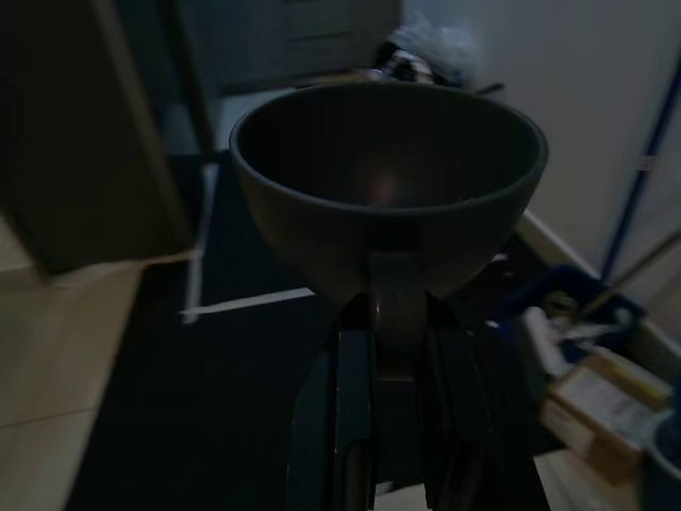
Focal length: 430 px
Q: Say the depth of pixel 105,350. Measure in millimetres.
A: 1052 mm.
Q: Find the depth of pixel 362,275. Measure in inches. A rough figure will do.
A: 4 in.
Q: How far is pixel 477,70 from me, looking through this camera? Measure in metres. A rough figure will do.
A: 1.34 m.
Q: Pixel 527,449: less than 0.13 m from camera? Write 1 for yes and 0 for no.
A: 1
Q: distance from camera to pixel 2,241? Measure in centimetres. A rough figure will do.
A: 124 cm.
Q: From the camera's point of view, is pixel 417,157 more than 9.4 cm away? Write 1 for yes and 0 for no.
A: 1
